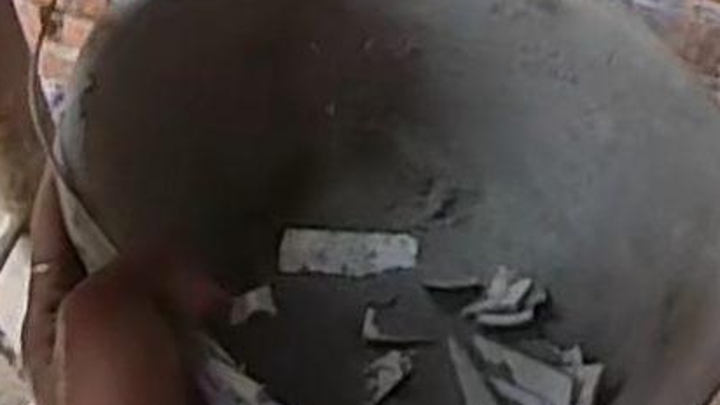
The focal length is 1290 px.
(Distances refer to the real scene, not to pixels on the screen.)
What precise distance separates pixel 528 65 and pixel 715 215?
111 millimetres

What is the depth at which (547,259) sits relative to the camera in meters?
0.582

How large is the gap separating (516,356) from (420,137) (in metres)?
0.127

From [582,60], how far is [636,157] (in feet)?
0.149

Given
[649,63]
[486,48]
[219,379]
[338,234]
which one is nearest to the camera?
[219,379]

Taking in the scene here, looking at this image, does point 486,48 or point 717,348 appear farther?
point 486,48

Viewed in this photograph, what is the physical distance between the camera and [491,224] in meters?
0.621

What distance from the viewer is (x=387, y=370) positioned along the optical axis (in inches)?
22.40

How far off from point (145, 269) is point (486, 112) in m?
0.220

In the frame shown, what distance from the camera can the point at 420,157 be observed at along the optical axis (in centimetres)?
62.3

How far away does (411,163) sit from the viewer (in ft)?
2.039

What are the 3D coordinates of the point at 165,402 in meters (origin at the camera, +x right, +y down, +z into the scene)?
(-0.062, 0.063, 0.407)

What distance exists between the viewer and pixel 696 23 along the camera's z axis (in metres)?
0.959

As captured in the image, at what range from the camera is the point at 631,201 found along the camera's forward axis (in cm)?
54.2

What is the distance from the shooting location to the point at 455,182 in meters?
0.632

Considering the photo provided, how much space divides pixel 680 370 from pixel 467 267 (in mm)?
150

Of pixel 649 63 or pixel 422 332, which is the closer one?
pixel 649 63

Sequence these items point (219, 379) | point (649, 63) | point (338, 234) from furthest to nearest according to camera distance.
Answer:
point (338, 234) → point (649, 63) → point (219, 379)

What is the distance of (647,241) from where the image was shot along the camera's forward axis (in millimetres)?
534

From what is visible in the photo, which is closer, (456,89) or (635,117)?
(635,117)

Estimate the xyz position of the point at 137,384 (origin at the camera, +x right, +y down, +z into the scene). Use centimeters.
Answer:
(-7.0, 5.7, 40.3)

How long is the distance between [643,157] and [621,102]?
0.024m

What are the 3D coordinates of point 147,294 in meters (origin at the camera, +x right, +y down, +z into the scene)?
(-0.070, 0.030, 0.425)
